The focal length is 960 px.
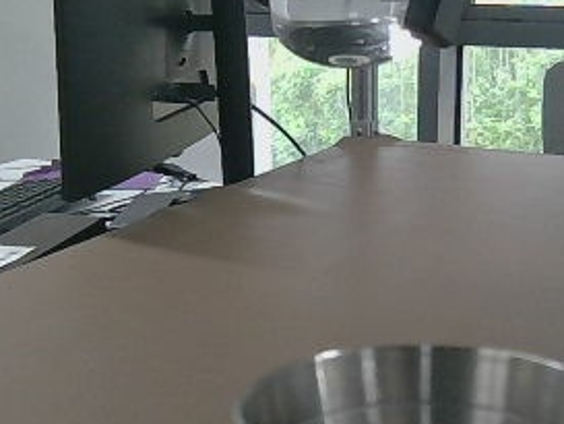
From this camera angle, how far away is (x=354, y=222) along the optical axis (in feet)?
3.250

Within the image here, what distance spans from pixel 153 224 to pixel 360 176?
11.84 inches

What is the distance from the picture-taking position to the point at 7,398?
0.616 meters

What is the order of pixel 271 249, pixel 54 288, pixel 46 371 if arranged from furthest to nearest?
1. pixel 271 249
2. pixel 54 288
3. pixel 46 371

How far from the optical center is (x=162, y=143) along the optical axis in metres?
1.163

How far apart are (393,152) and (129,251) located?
0.532 m

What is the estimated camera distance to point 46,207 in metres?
1.377

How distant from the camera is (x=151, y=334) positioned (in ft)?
2.340

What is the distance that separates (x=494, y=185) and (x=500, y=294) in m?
0.384

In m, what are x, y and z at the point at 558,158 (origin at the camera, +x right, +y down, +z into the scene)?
(0.373, -0.073, 1.276)

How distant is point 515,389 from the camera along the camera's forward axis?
0.268m

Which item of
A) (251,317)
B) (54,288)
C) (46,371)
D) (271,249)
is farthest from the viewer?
(271,249)

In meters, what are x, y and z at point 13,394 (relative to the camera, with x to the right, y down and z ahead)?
(-0.170, 0.116, 0.623)

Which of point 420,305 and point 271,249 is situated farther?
point 271,249

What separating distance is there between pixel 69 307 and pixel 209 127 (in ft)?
1.891

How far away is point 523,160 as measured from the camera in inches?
49.82

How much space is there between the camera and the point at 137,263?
0.878 metres

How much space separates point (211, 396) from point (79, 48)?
469mm

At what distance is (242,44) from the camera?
1182mm

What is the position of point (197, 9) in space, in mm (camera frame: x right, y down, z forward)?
(-107, -259, 1243)

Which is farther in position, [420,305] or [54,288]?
[54,288]

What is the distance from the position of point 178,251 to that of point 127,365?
0.258 metres
